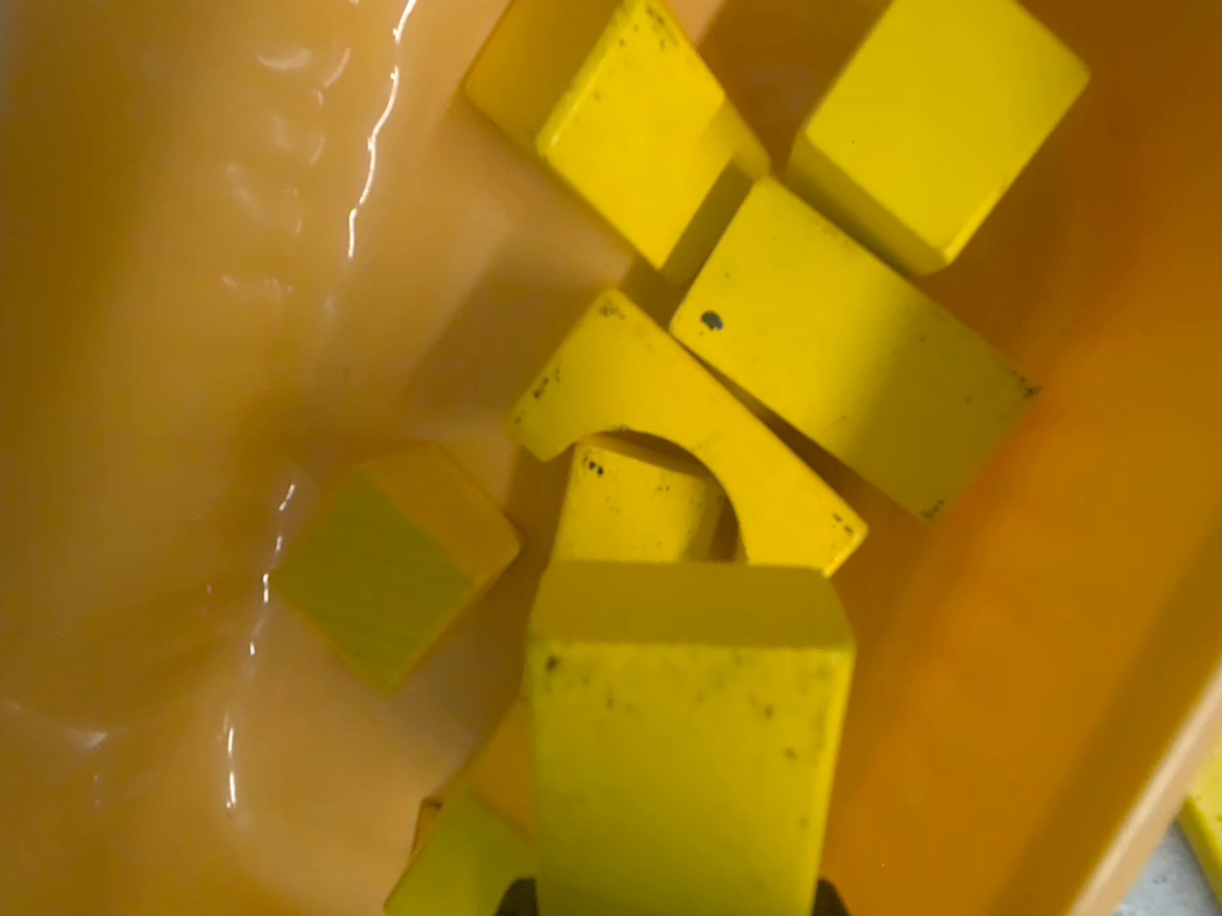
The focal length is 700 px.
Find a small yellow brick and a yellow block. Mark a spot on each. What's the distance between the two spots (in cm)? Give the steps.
Small yellow brick: pixel (405, 549), depth: about 12.8 cm
Yellow block: pixel (934, 118), depth: about 10.4 cm
Difference in the image plane: about 10.6 cm
Depth difference = 12.8 - 10.4 = 2.4 cm
Distance = sqrt(difference in the image plane^2 + depth difference^2) = sqrt(10.6^2 + 2.4^2) = 10.9 cm
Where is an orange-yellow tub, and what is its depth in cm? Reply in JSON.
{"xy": [266, 270], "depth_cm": 12.8}
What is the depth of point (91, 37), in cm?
8.7
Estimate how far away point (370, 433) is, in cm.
15.1
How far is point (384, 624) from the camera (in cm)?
13.1
